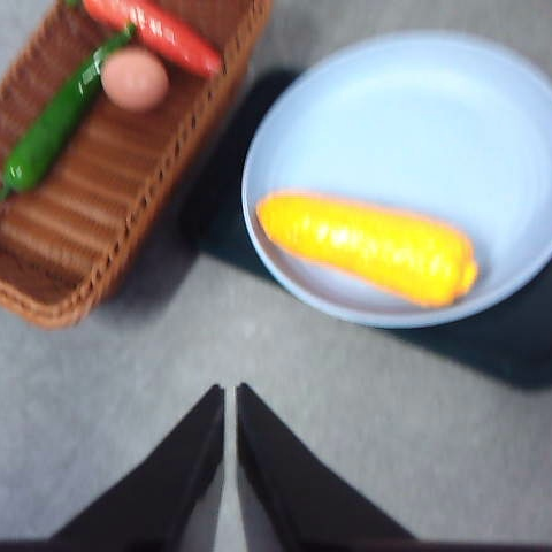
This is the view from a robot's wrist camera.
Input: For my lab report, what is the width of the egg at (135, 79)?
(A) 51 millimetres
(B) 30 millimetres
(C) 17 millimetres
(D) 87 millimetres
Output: (A)
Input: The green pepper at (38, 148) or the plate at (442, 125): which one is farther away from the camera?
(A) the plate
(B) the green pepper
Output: (B)
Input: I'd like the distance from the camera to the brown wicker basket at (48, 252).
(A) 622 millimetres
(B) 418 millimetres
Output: (B)
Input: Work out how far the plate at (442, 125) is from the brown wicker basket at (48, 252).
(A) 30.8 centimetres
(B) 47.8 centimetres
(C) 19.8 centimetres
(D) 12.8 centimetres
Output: (A)
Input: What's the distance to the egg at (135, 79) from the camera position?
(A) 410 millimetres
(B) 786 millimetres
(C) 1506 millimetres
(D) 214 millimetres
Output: (A)
